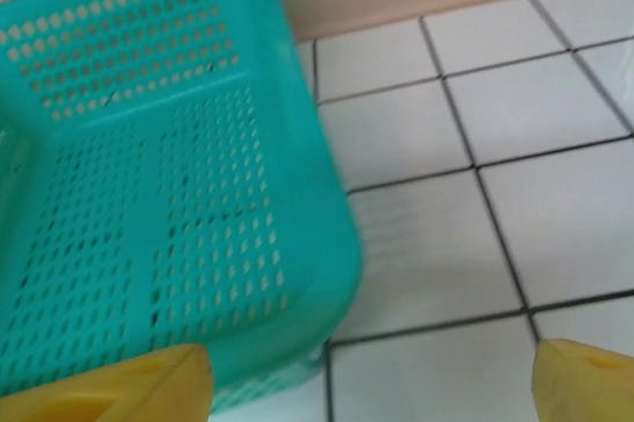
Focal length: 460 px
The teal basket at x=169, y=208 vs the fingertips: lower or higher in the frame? higher
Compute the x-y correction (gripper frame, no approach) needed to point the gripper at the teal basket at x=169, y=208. 134 millimeters left / 74 millimeters down
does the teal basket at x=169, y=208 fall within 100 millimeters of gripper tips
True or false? false
